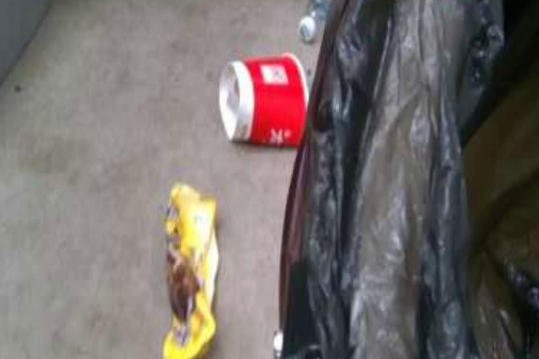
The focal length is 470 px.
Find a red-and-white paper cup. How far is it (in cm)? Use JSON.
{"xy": [262, 91], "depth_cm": 66.2}
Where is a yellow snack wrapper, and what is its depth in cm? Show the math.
Location: (192, 257)
Endpoints: (167, 276), (215, 276)
Size in the image = 215 - 167 = 48 px
Actual size: about 5.4 cm
Depth = focal length * actual size / size in the image = 470 * 5.4 / 48 = 52.9 cm
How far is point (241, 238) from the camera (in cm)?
58.9
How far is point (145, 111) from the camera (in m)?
0.721
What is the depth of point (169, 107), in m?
0.730
